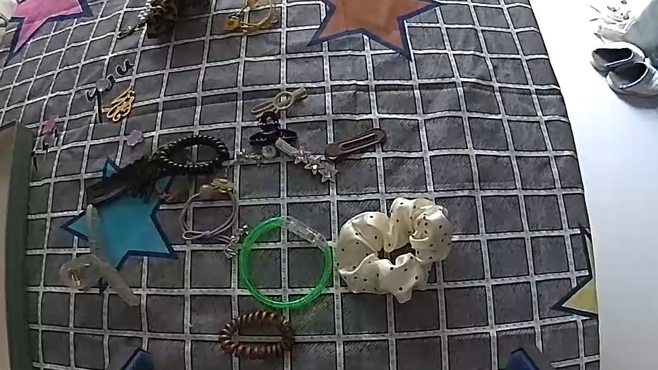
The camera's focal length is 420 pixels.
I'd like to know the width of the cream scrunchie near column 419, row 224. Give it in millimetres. About 87 millimetres.
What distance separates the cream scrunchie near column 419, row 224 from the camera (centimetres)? About 31.1 centimetres.
